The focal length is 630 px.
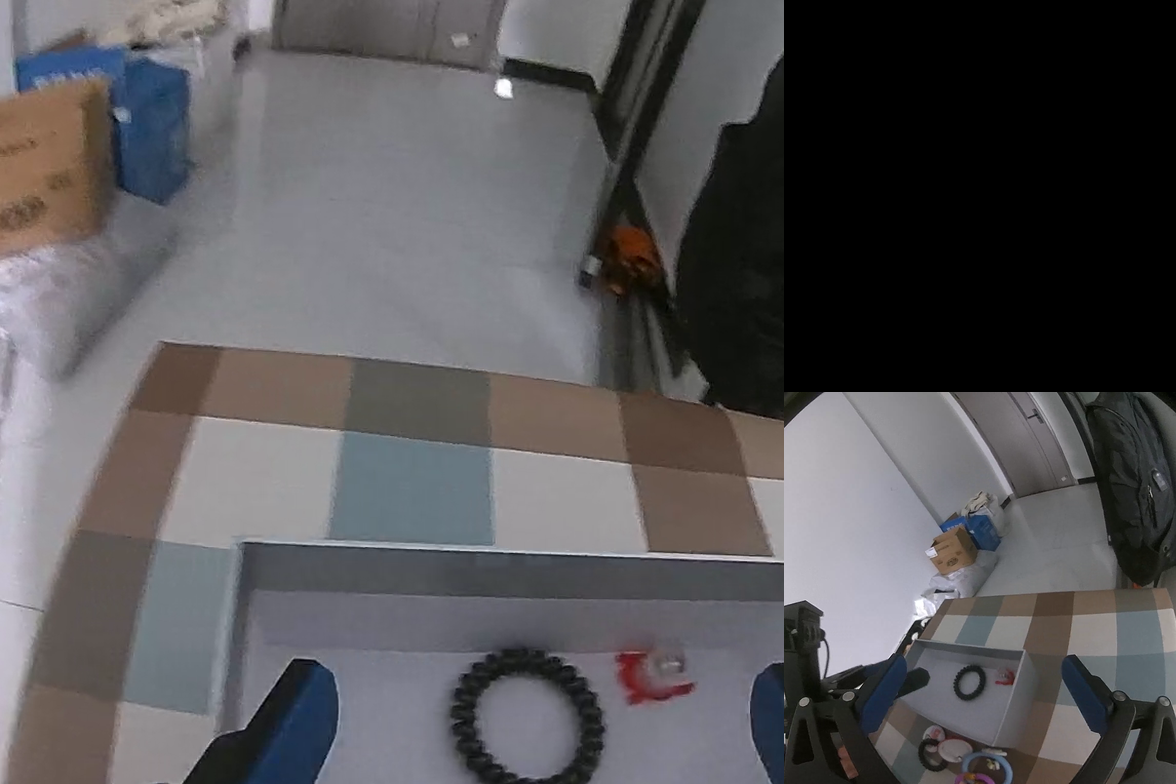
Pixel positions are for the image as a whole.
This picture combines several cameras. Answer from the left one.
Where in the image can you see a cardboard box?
(30, 182)

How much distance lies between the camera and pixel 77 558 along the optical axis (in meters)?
0.212

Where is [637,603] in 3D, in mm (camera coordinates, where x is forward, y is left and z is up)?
(174, -74, -64)

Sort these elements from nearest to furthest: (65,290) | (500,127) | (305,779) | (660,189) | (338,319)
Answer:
(305,779)
(65,290)
(338,319)
(660,189)
(500,127)

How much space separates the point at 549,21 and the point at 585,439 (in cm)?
225.5

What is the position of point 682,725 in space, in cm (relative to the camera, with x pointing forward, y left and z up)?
(17.5, -9.6, -11.2)

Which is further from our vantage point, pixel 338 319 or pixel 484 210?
pixel 484 210

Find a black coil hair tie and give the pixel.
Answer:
(463, 715)

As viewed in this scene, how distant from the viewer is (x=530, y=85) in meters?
2.148

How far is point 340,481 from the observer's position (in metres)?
0.247

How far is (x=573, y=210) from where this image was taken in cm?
137.7

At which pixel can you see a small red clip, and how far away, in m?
(652,677), 0.179 m

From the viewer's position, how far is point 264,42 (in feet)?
7.136

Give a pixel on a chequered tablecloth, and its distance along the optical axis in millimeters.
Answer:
(420,470), 255 millimeters

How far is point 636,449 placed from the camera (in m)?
0.273

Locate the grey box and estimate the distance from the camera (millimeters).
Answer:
(532, 562), 159 millimeters

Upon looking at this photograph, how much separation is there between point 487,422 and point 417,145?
1437 mm

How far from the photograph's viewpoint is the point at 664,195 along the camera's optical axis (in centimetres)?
111.6

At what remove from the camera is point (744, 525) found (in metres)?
0.244

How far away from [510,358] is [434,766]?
836mm

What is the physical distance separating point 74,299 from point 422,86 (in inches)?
58.78

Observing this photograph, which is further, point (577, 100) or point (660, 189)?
point (577, 100)
